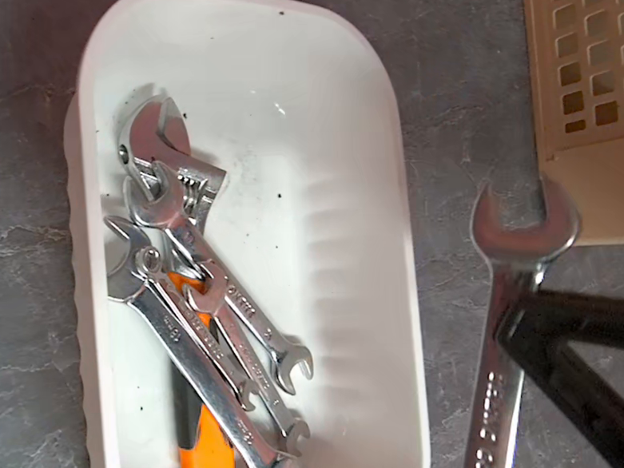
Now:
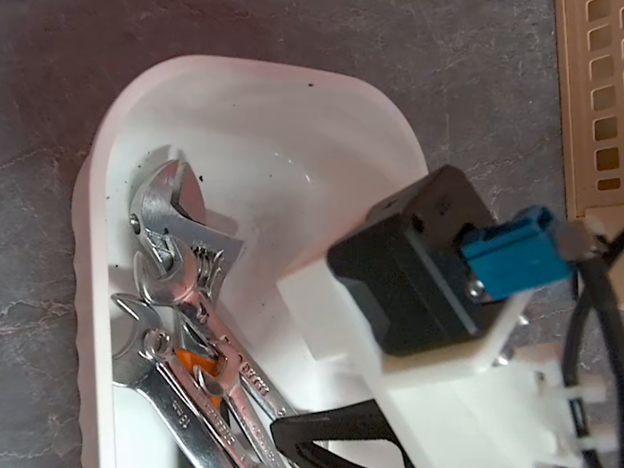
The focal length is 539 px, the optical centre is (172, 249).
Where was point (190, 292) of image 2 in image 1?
[177, 217]
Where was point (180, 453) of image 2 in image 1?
[173, 366]
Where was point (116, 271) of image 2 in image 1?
[107, 198]
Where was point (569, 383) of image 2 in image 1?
moved
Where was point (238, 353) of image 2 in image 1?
[224, 276]
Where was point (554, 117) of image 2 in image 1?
[522, 67]
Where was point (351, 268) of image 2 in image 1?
moved
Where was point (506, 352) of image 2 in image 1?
moved
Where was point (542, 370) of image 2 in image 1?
moved
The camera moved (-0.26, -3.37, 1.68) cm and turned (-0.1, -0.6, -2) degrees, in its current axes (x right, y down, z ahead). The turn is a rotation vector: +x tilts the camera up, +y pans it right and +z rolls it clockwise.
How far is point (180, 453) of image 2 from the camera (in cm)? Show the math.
Match in image 1: (173, 366)
Lens distortion: small, but non-square pixels can throw off triangulation
Depth ~ 25.3 cm
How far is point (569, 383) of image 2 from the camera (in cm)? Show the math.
Match in image 1: it moved, so can't triangulate
Depth ~ 14.0 cm
